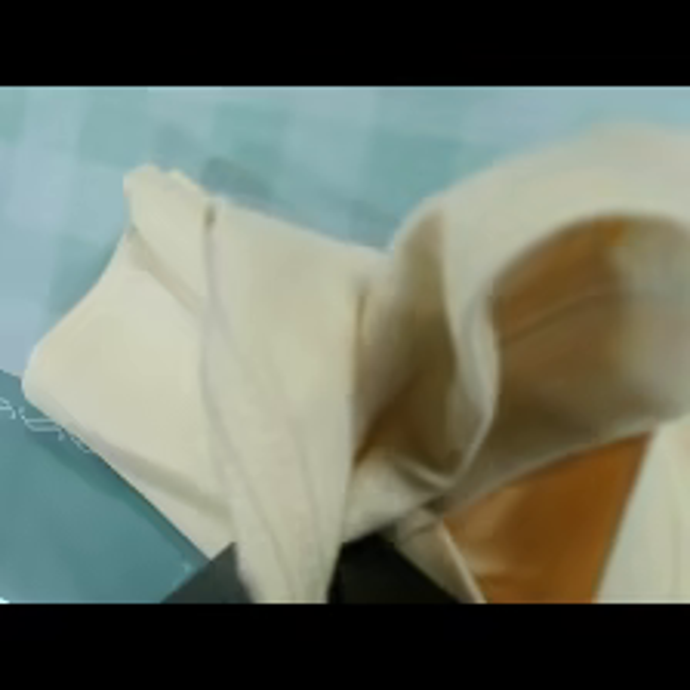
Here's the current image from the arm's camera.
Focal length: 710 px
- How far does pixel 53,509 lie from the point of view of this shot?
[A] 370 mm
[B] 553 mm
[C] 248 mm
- [A] 370 mm
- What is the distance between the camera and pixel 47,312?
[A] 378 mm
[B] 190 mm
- [A] 378 mm
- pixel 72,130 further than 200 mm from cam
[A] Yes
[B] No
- [A] Yes
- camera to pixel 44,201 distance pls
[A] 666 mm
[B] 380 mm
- [B] 380 mm
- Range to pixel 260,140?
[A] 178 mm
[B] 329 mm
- [B] 329 mm
